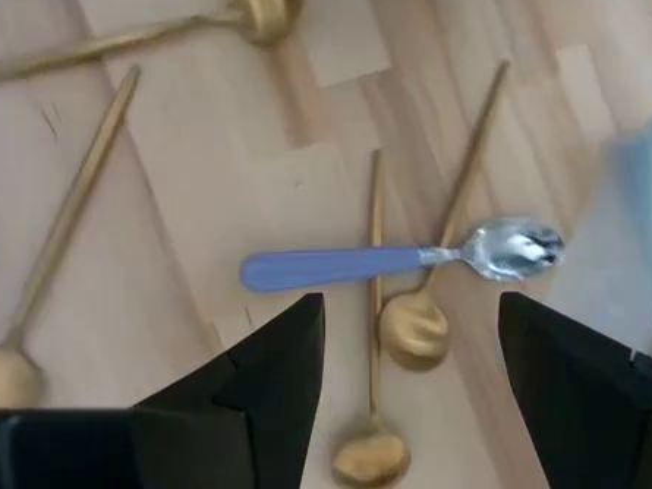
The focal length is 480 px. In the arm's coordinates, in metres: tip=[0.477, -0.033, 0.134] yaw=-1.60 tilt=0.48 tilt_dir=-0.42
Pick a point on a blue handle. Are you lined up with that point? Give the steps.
Blue handle: at (393, 261)
Where the gripper would land: (345, 284)
Gap right in the image: about 0.022 m
Gap up in the image: about 0.012 m
Image right, in the arm's axes = (cos(yaw), sin(yaw)) = (cos(-1.60), sin(-1.60)) = (-0.029, -1.000)
Image up, in the arm's axes = (-sin(yaw), cos(yaw)) = (1.000, -0.029)
Move = gap right * image right + gap up * image up = 0.022 * (-0.029, -1.000) + 0.012 * (1.000, -0.029) = (0.011, -0.022) m
New position = tip + move = (0.477, -0.033) + (0.011, -0.022) = (0.488, -0.055) m
Length of the move = sqrt(0.011^2 + (-0.022)^2) = 0.025 m
Lined up (within 0.02 m)? 0.025 >= 0.02, so no
